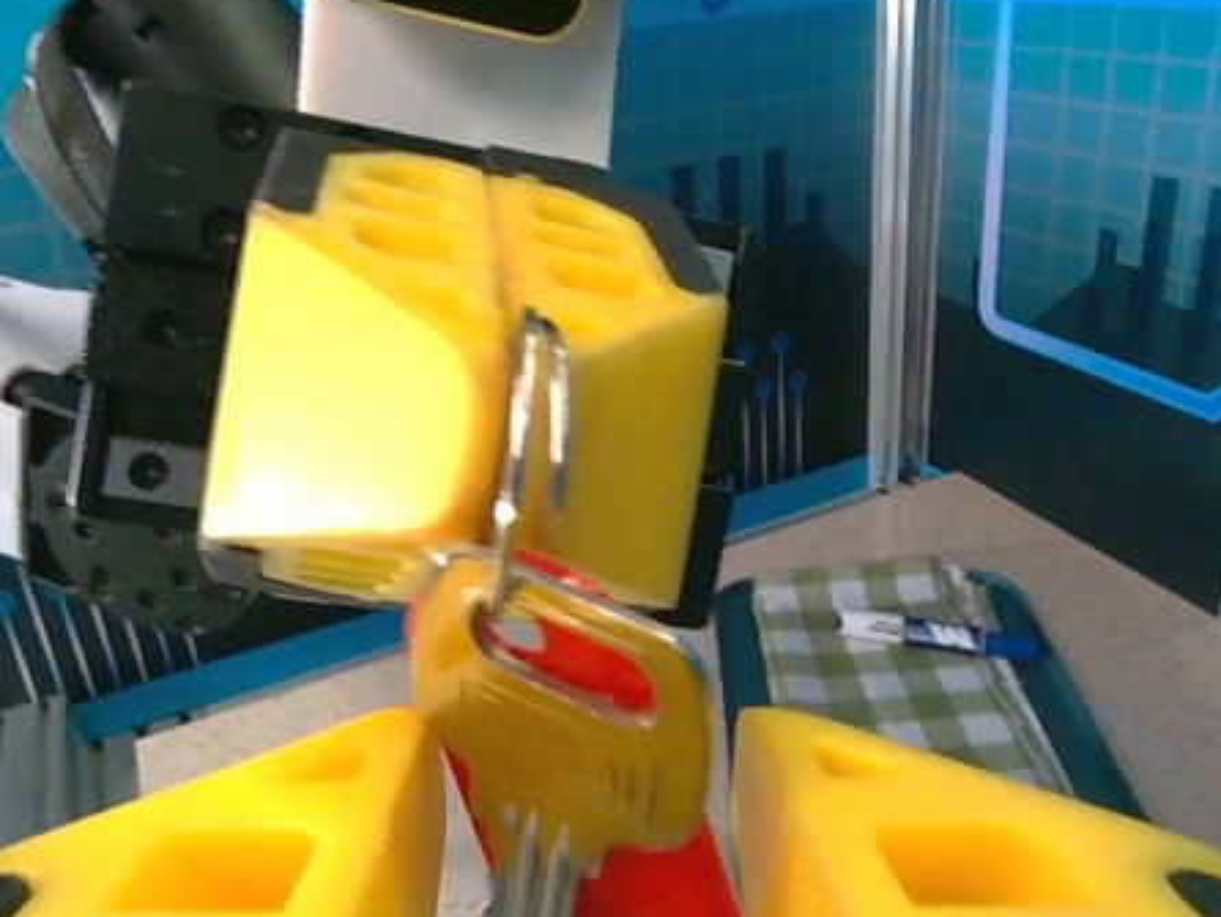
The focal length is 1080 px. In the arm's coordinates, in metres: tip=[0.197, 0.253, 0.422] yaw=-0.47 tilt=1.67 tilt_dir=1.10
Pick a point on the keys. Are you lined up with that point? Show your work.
Keys: pixel (548, 724)
Going straight down, the gripper lands at: (589, 762)
Gap right in the picture ≈ -0.002 m
Gap up in the picture ≈ -0.007 m (as if seen from straight overhead; perspective puts the point's pixel above the landing spot)
Picture right, in the arm's axes = (cos(yaw), sin(yaw)) = (cos(-0.47), sin(-0.47)) = (0.892, -0.453)
Picture up, in the arm's axes = (-sin(yaw), cos(yaw)) = (0.453, 0.892)
Move = gap right · picture right + gap up · picture up = -0.002 · (0.892, -0.453) + (-0.007) · (0.453, 0.892) = (-0.005, -0.005) m
Target = tip + move = (0.197, 0.253) + (-0.005, -0.005) = (0.192, 0.248) m
Distance to move = √((-0.005)² + (-0.005)²) = 0.007 m
Lined up (within 0.02 m)? 0.007 < 0.02, so yes
